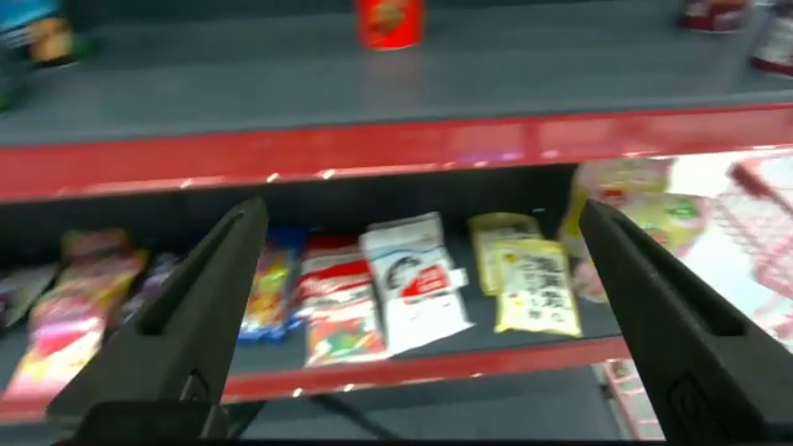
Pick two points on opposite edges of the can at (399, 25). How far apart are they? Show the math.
Actual size: about 7.1 cm
Opposite edges: (358, 25), (423, 25)
Size in the image = 423 - 358 = 65 px
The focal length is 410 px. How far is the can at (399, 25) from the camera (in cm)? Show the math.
Depth = focal length * actual size / size in the image = 410 * 7.1 / 65 = 44.8 cm
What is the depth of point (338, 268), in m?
0.70
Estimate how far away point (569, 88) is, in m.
0.36
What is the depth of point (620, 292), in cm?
10.5
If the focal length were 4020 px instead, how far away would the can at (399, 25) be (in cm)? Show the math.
Depth = focal length * actual size / size in the image = 4020 * 7.1 / 65 = 439.1 cm
